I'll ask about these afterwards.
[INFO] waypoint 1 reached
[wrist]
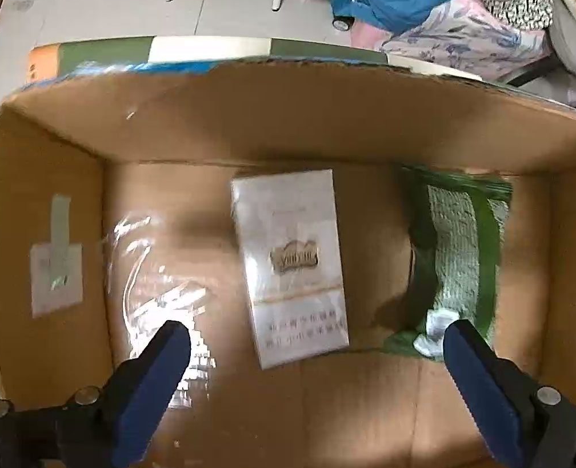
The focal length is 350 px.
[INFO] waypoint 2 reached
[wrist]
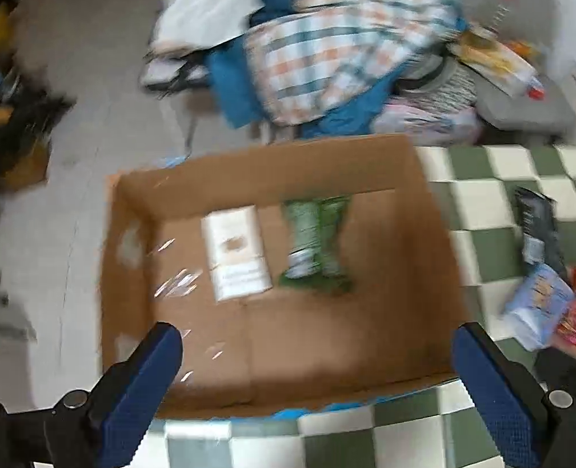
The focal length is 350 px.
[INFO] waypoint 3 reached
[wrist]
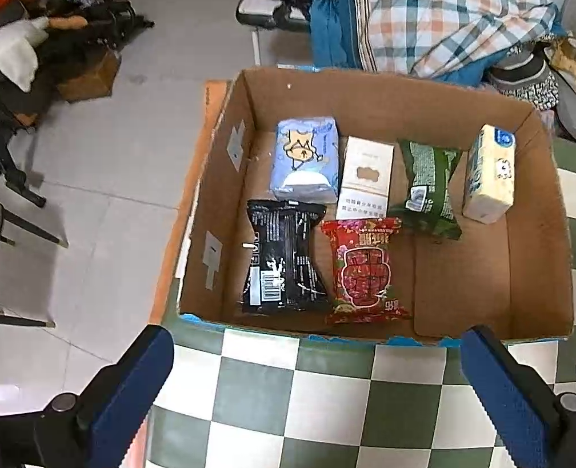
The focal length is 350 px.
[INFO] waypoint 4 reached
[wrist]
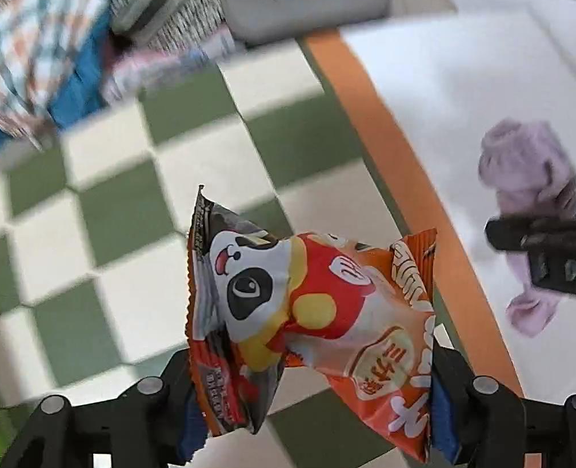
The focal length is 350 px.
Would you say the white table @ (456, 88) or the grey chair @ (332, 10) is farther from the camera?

the grey chair

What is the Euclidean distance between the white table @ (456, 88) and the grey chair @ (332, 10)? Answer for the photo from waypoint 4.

540mm

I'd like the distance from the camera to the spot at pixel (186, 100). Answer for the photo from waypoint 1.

112mm

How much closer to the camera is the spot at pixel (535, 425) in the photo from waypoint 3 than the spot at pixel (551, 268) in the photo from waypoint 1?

155mm

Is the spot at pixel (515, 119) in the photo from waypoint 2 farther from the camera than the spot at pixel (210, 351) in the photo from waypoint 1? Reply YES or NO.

YES

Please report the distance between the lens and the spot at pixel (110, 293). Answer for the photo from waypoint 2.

321mm

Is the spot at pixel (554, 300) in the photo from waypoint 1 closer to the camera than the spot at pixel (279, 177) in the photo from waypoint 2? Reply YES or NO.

YES

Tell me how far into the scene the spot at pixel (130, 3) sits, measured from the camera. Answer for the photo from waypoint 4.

565mm

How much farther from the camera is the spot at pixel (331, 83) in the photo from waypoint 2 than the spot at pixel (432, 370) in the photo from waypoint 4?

771mm

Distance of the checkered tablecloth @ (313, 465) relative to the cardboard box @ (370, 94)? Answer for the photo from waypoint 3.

392mm

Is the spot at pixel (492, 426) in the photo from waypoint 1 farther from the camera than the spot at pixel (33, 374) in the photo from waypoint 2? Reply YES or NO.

NO

